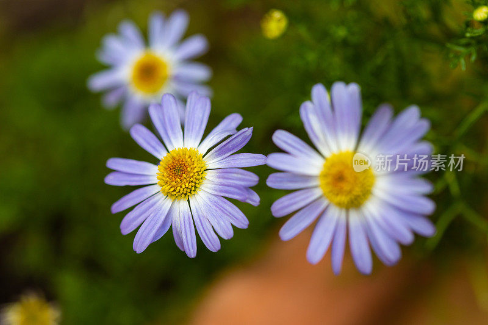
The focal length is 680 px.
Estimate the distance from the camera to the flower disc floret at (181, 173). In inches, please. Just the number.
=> 4.5
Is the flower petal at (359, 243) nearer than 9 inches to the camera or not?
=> yes
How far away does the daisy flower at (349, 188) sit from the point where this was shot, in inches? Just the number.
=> 4.3
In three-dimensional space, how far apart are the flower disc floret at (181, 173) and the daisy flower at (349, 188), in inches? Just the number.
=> 1.1
